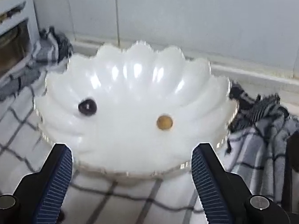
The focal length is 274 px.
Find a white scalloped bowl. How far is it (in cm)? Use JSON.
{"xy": [135, 107], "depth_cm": 44.7}
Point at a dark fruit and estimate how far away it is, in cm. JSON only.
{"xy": [86, 107], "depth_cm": 42.0}
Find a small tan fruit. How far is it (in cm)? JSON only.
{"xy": [164, 122], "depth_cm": 39.2}
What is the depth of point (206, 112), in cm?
40.4
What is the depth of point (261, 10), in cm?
40.3
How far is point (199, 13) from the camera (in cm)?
44.9
